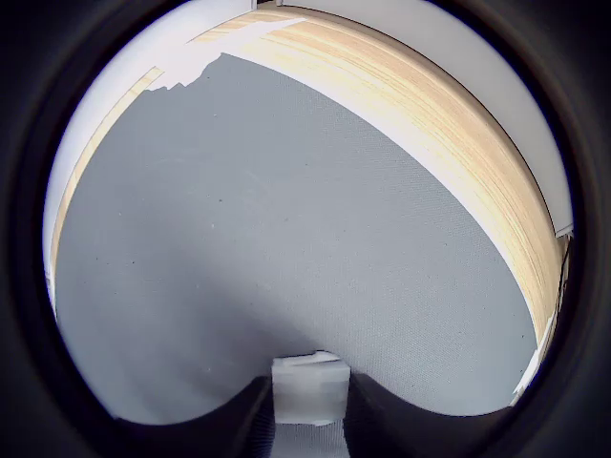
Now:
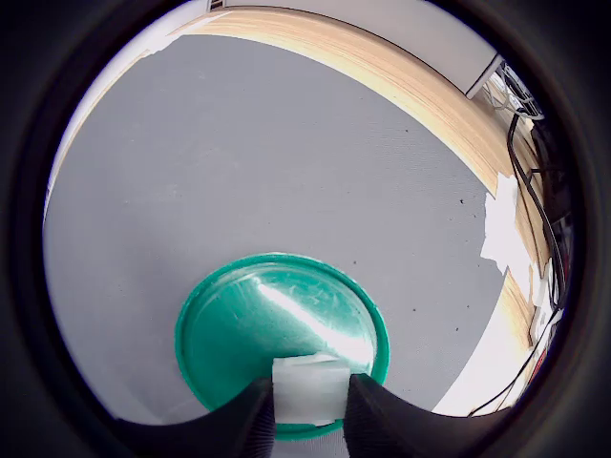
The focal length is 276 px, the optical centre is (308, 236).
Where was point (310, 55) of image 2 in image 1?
[489, 229]
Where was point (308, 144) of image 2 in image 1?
[468, 389]
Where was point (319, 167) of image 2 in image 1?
[466, 403]
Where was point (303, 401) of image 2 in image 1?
moved
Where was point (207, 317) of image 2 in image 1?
out of view
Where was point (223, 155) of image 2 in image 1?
hidden
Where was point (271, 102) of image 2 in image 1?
[455, 350]
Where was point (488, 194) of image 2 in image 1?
[535, 348]
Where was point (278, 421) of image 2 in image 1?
on the gripper
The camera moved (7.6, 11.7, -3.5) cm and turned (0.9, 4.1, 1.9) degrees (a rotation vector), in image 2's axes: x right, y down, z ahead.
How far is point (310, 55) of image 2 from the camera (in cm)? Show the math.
Same point in image 1: (489, 229)
Lens distortion: too large to triangulate
Depth ≈ 13.6 cm
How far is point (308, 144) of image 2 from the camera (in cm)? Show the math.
Same point in image 1: (468, 389)
Lens distortion: too large to triangulate
Depth ≈ 11.8 cm
